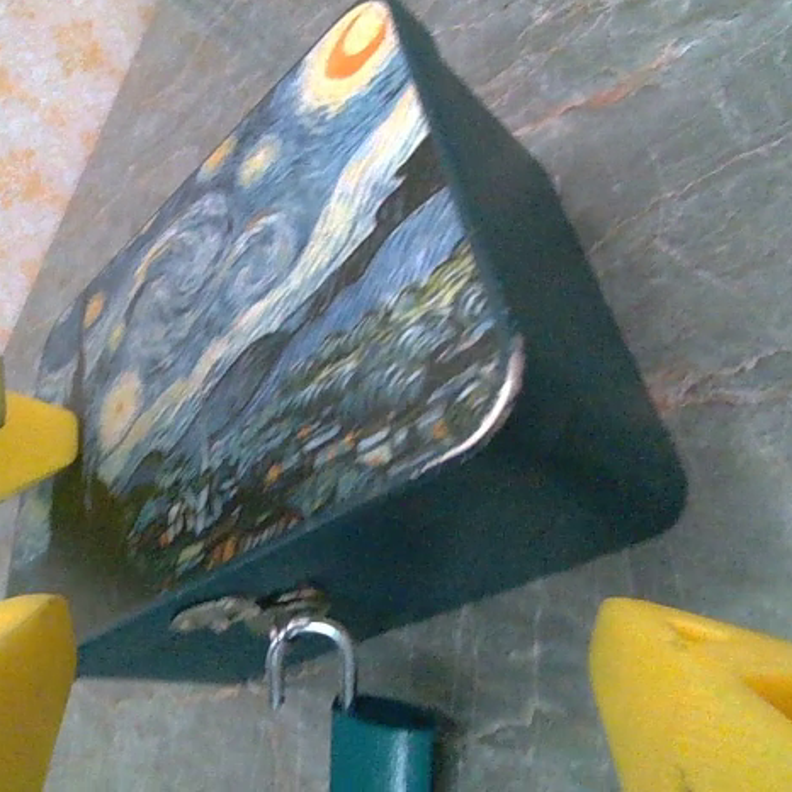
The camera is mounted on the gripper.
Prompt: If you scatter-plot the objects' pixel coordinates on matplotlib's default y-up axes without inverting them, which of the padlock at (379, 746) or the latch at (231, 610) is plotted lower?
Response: The latch

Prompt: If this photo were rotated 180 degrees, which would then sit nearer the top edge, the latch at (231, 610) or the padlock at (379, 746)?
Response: The padlock

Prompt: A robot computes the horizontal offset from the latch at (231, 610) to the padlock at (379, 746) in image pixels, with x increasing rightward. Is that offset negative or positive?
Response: Positive

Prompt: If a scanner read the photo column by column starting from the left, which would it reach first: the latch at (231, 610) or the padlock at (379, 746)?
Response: The latch

